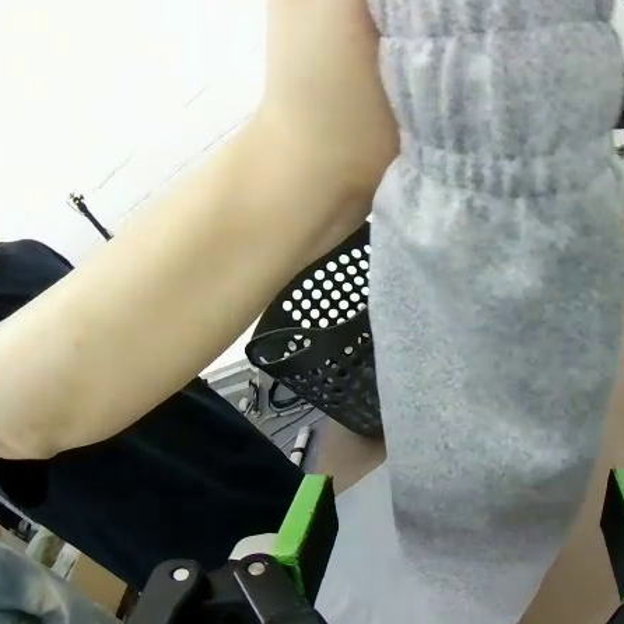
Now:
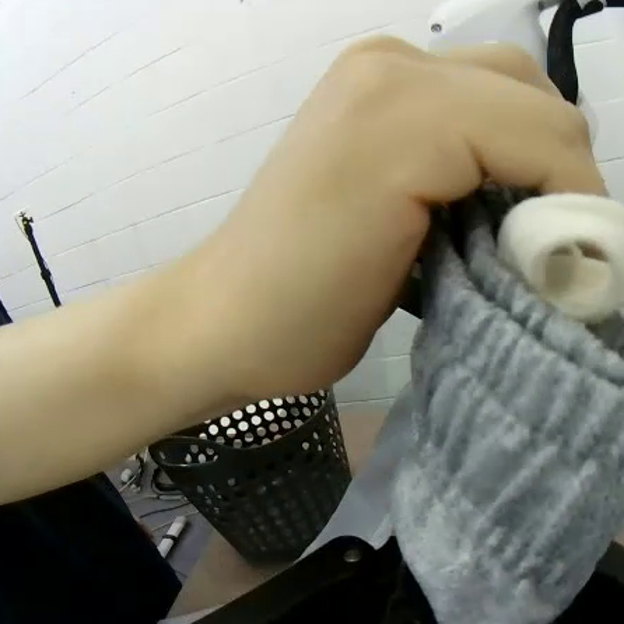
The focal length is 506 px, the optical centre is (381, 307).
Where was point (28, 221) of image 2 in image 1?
[79, 199]
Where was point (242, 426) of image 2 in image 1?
[332, 312]
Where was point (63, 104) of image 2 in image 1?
[76, 82]
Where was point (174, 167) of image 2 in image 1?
[203, 99]
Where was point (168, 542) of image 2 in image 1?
[298, 454]
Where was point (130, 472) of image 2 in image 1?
[247, 399]
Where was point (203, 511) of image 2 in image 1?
[313, 400]
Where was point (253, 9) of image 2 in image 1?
out of view
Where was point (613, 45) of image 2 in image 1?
out of view
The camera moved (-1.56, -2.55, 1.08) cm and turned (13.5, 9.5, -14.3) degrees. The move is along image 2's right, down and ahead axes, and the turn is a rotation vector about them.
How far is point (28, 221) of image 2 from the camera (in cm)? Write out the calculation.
Match in image 1: (79, 199)
Lens distortion: too large to triangulate
Estimated depth ≈ 149.8 cm
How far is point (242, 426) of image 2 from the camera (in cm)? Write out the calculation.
Match in image 1: (332, 312)
Lens distortion: too large to triangulate
Estimated depth ≈ 70.9 cm
